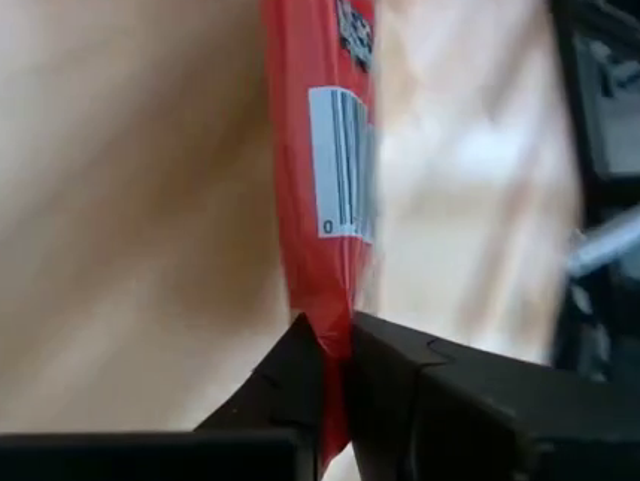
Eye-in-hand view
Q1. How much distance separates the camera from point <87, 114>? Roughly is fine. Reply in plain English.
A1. It's about 5 inches away.

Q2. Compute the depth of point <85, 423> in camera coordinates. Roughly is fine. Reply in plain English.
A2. 5 inches, roughly.

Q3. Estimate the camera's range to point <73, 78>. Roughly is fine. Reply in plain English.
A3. I'd say 5 inches.

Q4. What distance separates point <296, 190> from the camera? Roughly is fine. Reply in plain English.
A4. Depth: 4 inches.

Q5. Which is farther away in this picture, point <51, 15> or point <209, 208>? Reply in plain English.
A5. Point <209, 208> is more distant.

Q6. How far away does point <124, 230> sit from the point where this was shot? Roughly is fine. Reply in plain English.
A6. Point <124, 230> sits about 6 inches away.

